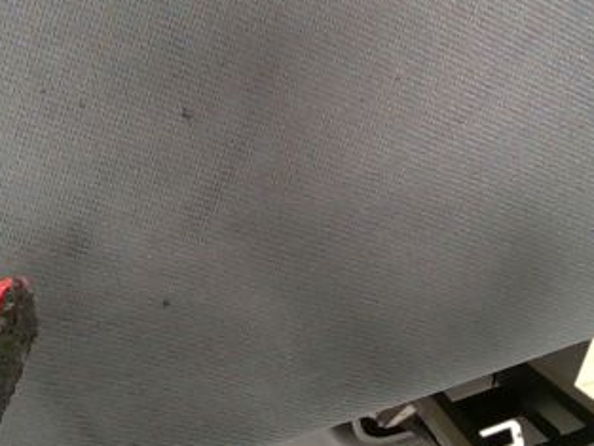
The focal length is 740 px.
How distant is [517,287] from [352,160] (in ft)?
0.17

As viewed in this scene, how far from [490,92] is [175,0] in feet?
0.21

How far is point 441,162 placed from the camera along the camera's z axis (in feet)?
0.49

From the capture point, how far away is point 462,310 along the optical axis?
16.6 cm

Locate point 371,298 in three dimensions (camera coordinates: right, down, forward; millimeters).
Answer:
(16, 16, 160)

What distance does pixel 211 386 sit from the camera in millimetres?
160

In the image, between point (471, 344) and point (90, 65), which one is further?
point (471, 344)

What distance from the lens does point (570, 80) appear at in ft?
0.49

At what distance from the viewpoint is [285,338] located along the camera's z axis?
0.16 m

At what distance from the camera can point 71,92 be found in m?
0.13

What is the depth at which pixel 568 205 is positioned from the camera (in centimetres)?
16.2

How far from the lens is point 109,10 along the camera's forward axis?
125 mm

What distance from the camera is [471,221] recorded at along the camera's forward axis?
15.8cm

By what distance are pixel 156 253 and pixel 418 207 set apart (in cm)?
5.4

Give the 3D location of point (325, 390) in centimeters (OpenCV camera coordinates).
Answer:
(0.6, 3.6, 16.7)

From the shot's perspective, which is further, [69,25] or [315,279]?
[315,279]

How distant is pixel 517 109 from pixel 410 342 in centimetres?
5.7

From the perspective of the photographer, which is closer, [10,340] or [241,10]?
[10,340]

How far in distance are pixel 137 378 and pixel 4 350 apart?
6.6cm

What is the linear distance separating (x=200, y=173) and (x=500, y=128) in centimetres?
6.2

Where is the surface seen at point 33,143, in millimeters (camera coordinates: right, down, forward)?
(-46, -14, 131)

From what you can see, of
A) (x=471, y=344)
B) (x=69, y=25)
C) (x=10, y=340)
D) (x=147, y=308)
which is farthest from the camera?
(x=471, y=344)

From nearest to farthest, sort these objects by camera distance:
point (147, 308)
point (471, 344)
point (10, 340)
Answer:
point (10, 340) < point (147, 308) < point (471, 344)
